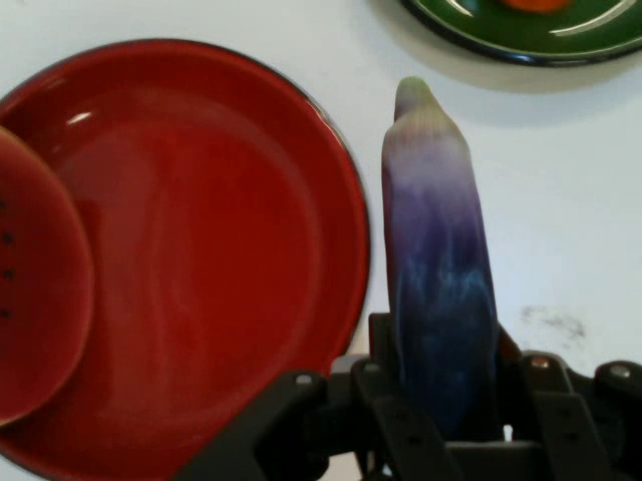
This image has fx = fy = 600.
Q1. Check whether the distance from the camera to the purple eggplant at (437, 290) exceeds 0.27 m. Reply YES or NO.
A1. NO

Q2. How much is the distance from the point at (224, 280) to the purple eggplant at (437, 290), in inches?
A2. 8.7 in

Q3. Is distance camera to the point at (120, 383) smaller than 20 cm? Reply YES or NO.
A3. NO

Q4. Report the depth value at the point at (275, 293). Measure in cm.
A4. 34.3 cm

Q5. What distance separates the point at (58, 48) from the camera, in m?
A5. 0.383 m

